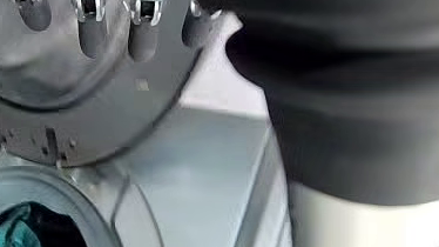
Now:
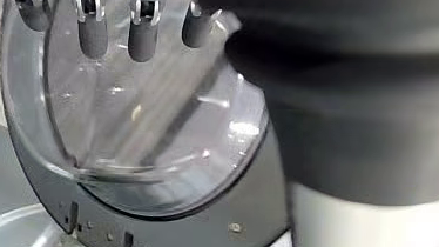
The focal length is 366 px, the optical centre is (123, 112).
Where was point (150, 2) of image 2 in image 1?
on the gripper
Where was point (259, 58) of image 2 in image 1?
on the gripper
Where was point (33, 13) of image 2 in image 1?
on the gripper
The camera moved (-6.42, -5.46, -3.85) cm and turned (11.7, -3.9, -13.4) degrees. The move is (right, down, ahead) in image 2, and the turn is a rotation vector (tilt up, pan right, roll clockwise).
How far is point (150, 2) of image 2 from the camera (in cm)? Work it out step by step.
Same point in image 1: it moves with the camera, so can't triangulate
Estimated depth ≈ 15.9 cm
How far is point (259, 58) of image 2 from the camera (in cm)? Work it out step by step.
Same point in image 1: it moves with the camera, so can't triangulate
Estimated depth ≈ 6.5 cm
